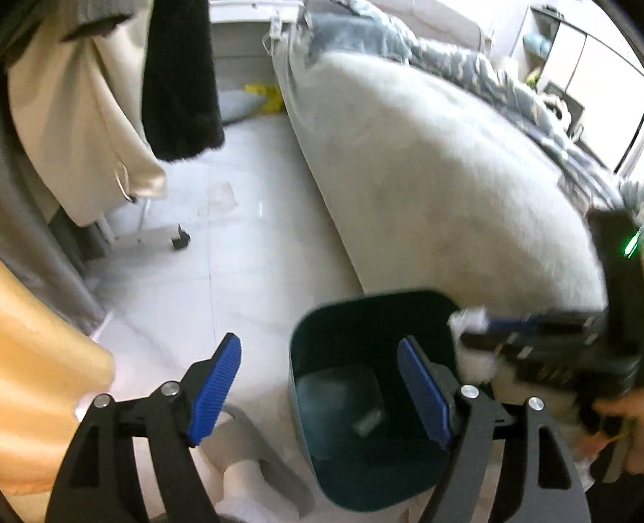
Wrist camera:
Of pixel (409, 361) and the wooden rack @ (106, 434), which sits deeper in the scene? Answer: No wooden rack in view
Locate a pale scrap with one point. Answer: (366, 422)
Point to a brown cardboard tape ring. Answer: Can't see any brown cardboard tape ring
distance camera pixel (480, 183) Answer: ~25.4 cm
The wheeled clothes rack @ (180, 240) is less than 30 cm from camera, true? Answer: No
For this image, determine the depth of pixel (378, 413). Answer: ~43.1 cm
